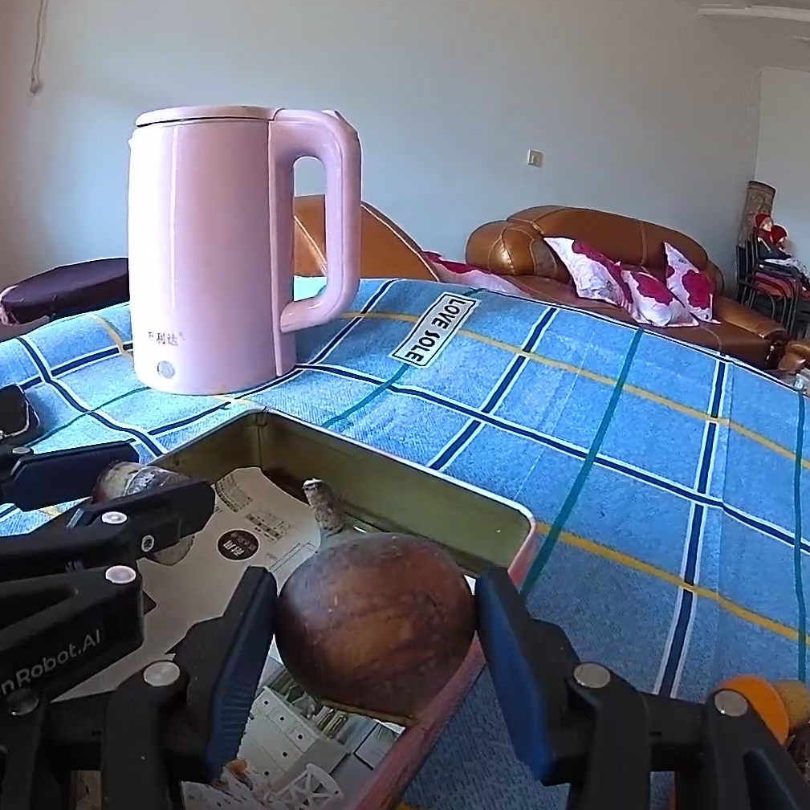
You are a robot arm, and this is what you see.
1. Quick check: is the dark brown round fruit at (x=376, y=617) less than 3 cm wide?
No
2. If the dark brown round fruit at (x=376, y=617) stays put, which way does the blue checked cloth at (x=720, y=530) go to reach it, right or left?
Left
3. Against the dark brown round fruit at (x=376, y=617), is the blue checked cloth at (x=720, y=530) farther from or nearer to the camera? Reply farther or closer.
Farther
